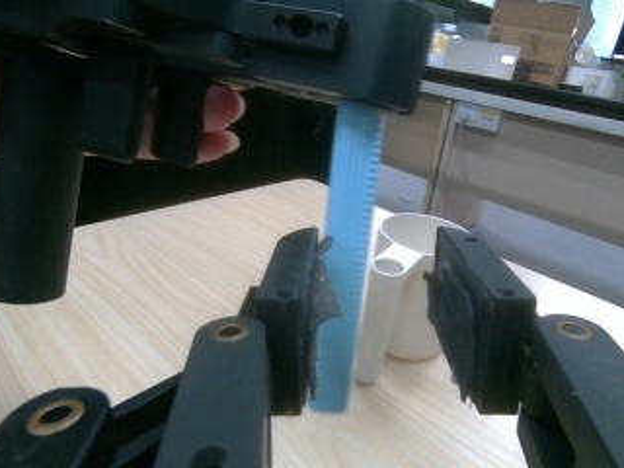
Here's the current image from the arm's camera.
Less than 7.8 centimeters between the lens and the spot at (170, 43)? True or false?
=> False.
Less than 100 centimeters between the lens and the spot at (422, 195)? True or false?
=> False.
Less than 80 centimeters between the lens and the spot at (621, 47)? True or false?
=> False.
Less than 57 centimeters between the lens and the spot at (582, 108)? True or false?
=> False.
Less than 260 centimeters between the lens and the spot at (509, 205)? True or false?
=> True.
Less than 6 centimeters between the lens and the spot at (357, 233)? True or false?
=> False.
